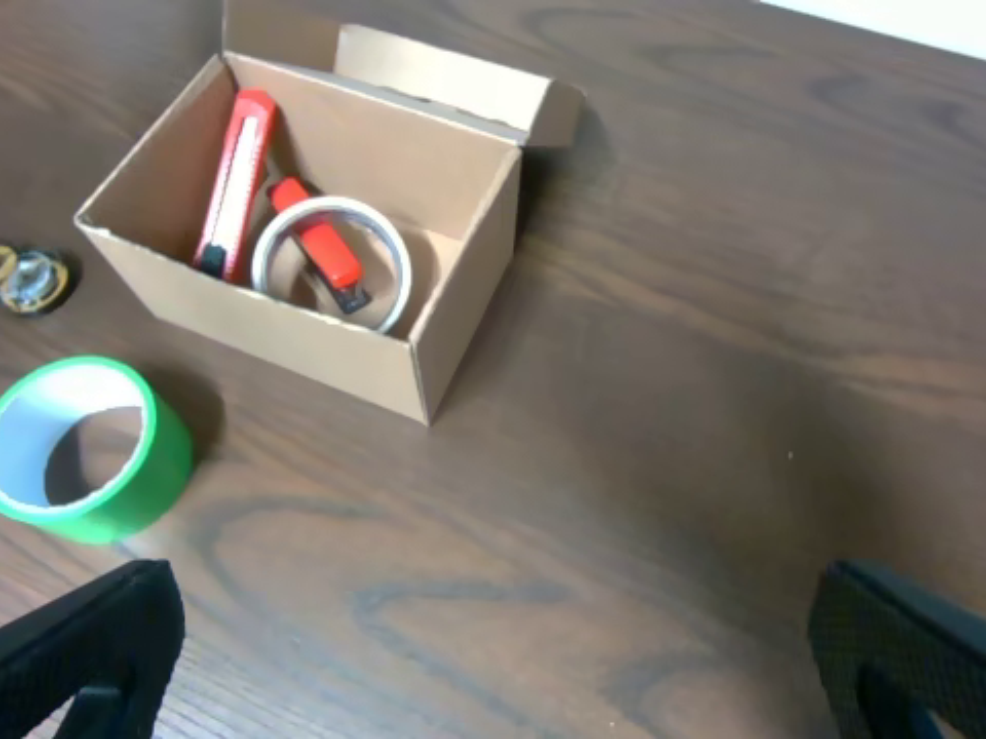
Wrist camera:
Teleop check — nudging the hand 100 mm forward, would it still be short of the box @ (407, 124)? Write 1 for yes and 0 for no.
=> 1
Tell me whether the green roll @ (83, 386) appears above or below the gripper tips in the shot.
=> above
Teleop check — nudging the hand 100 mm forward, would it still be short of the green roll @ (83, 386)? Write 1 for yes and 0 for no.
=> 1
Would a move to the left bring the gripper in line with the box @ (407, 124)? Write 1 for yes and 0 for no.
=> 1
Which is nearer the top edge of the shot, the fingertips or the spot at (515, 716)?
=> the fingertips
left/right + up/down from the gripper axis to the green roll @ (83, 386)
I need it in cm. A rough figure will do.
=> 23 cm left, 9 cm down
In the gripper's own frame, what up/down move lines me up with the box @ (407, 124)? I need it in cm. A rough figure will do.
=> 4 cm up
